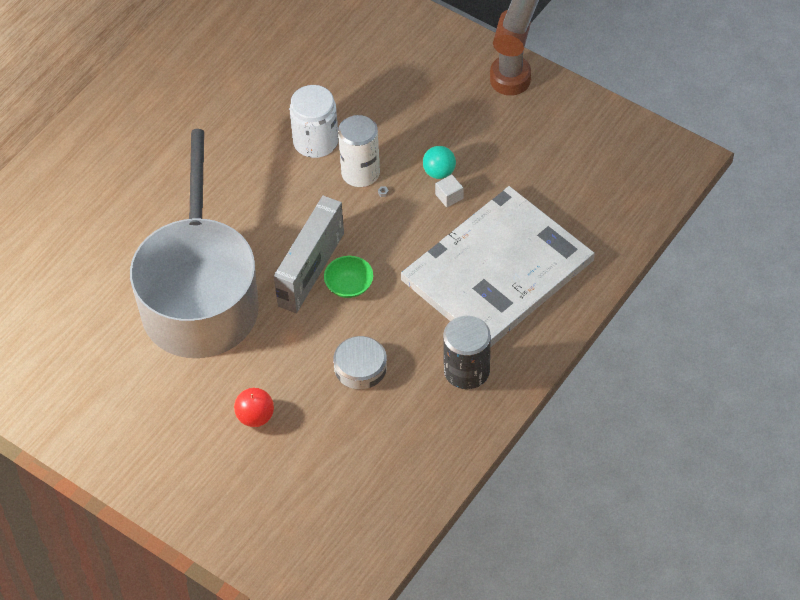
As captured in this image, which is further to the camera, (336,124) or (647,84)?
(647,84)

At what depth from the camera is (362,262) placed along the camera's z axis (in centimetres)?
330.1

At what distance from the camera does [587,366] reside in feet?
14.05

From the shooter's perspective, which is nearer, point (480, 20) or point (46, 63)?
point (46, 63)

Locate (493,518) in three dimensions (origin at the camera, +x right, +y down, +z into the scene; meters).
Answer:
(0.191, 0.447, 4.082)

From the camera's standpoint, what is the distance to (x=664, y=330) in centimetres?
433.0

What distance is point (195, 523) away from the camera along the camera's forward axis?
10.044 ft

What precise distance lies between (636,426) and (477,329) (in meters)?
1.16

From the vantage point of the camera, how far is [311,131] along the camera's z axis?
3392 mm

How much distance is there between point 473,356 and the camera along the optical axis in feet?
10.18

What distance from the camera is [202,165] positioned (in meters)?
3.29

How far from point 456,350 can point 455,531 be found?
1.05m

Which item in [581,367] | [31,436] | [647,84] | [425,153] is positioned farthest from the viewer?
[647,84]

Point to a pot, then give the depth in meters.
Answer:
(195, 279), 3.314 meters

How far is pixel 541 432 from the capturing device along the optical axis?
419.4 centimetres

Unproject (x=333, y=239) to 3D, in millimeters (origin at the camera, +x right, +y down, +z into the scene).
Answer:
(-111, -101, 3320)

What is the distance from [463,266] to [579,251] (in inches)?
7.66

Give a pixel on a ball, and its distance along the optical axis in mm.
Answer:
(439, 162), 3381 mm

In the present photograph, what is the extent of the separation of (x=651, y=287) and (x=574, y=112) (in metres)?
0.97
